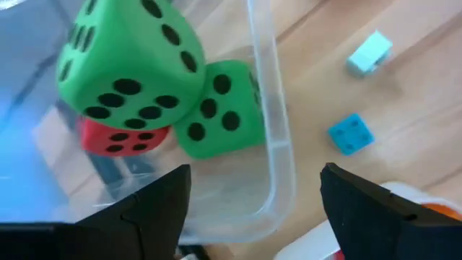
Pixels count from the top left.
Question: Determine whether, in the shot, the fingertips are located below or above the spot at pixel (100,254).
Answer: The fingertips appear above the spot at pixel (100,254) in the shot.

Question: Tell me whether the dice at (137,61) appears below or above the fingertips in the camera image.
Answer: The dice at (137,61) appears above the fingertips in the camera image.

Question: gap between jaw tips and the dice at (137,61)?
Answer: It's 9.3 centimeters.

